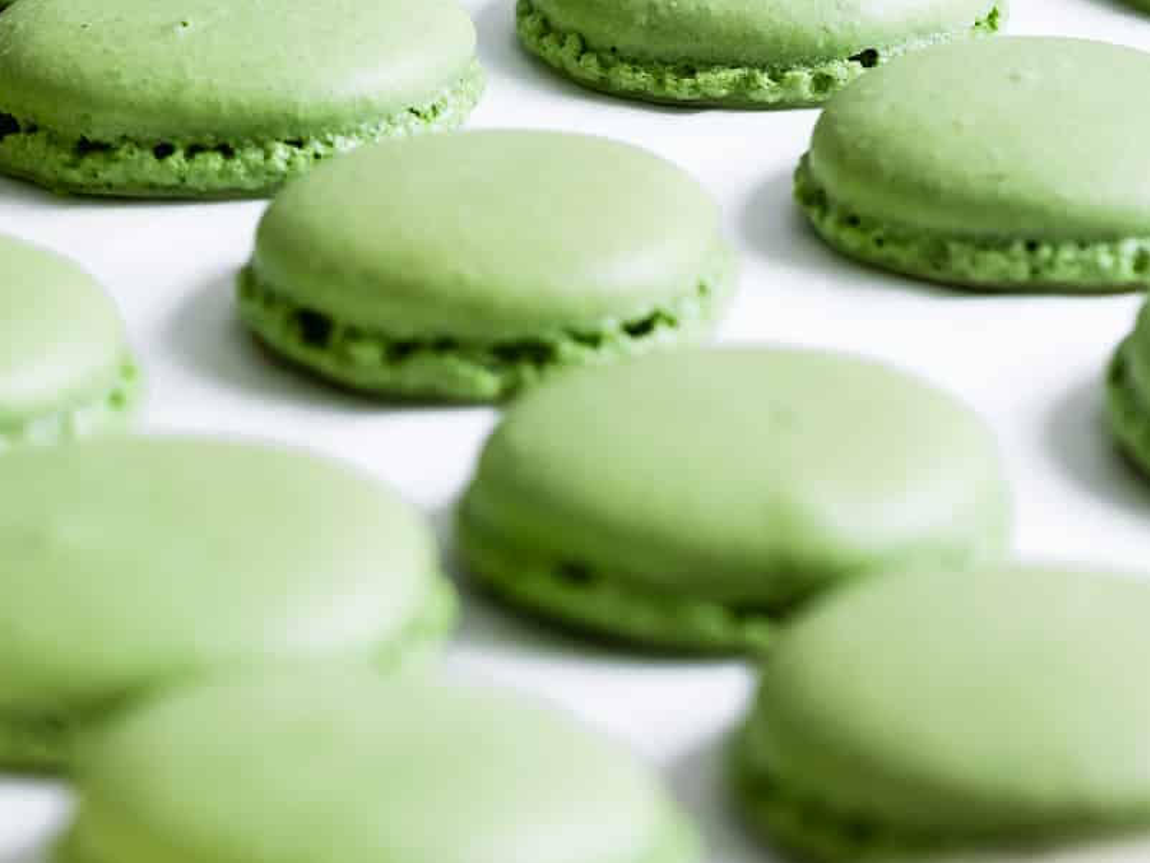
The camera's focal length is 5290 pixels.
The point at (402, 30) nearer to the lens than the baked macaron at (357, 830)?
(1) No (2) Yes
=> (1) No
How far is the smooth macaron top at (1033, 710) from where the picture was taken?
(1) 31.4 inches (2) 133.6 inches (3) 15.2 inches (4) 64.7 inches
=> (3) 15.2 inches
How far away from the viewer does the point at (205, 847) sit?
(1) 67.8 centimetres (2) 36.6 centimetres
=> (2) 36.6 centimetres
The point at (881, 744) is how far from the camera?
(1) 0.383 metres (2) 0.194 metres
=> (1) 0.383 metres
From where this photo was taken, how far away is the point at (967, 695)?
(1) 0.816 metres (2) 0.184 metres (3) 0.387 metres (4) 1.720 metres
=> (3) 0.387 metres
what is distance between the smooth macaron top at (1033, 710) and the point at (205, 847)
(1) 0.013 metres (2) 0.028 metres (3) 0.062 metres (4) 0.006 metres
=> (3) 0.062 metres
